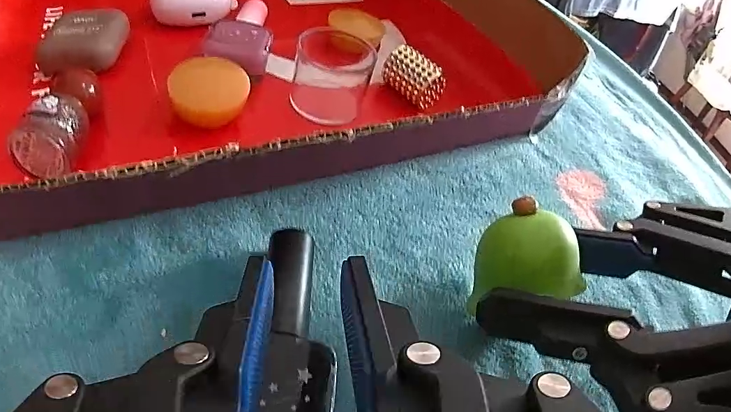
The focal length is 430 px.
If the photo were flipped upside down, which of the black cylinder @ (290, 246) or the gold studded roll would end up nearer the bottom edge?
the gold studded roll
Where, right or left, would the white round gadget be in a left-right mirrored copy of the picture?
right
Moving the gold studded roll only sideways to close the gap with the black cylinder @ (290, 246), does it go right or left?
left
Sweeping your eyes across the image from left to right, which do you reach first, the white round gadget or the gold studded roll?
the white round gadget
